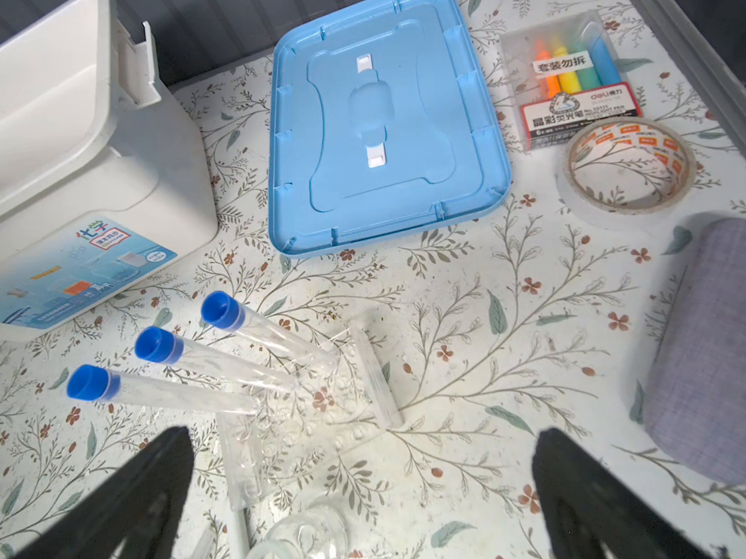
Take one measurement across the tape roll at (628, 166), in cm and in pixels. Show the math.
Actual size ≈ 9.3 cm
Edge pixels: (626, 118), (626, 229)
Size in pixels = 229 − 118 = 111 px
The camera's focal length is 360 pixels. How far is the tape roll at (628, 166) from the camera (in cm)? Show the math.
Depth = focal length × actual size / size in pixels = 360 × 9.3 / 111 = 30.2 cm
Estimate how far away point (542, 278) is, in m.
0.29
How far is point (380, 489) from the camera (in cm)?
26.6
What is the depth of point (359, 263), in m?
0.35
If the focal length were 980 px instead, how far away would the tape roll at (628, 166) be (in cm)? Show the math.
Depth = focal length × actual size / size in pixels = 980 × 9.3 / 111 = 82.1 cm
